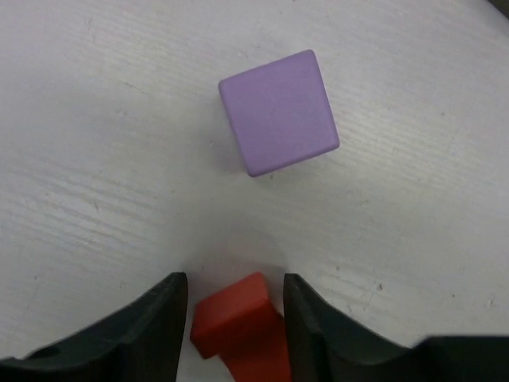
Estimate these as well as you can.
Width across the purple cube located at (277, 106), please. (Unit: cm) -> 3 cm
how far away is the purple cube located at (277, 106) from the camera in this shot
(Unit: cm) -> 11 cm
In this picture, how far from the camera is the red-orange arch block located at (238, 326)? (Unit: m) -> 0.13 m
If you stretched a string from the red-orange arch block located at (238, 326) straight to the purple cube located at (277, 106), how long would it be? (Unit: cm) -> 7 cm
